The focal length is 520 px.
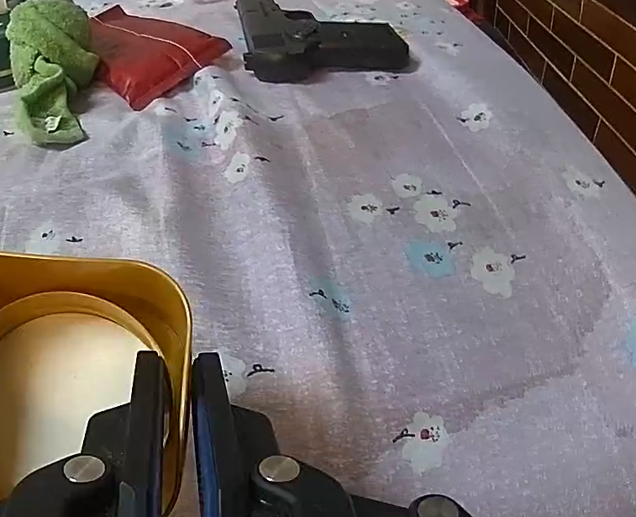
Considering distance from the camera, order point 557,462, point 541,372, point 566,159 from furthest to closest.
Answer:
point 566,159, point 541,372, point 557,462

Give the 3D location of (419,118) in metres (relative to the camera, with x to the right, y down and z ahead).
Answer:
(0.066, -0.083, 0.307)

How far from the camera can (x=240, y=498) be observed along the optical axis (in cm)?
7.3

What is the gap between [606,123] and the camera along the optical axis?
0.707 m

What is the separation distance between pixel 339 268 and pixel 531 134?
0.168 metres

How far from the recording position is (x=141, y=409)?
0.088 m

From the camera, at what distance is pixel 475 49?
381mm

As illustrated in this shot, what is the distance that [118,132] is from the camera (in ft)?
0.933

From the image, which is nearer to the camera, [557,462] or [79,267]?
[79,267]

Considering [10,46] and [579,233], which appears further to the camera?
[10,46]

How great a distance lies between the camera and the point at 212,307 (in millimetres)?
199

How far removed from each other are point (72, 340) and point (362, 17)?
396 millimetres

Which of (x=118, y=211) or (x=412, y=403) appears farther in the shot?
(x=118, y=211)

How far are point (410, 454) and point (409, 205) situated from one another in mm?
126

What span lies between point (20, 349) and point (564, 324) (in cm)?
20.1

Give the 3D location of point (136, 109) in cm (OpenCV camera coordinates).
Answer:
(-11.4, -9.7, 30.9)

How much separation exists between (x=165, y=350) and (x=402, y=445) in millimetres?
91

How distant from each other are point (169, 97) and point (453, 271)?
0.210 metres

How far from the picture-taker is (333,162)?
27.3 centimetres

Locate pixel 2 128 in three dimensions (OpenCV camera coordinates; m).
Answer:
(-0.209, -0.089, 0.294)

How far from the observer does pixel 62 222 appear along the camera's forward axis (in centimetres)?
22.9

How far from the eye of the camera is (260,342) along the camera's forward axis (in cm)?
19.0

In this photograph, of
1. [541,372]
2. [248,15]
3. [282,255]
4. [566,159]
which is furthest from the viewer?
[248,15]
